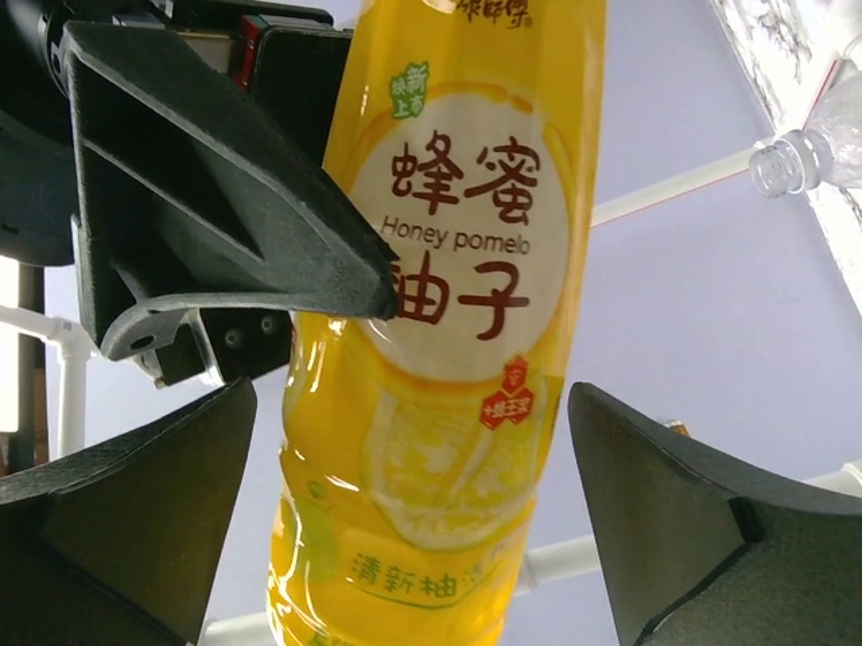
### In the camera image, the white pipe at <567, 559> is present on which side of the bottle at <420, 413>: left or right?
Right.

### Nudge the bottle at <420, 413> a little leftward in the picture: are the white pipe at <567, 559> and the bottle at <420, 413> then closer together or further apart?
Further apart.

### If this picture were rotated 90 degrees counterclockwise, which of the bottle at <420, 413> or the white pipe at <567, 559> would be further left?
The bottle.

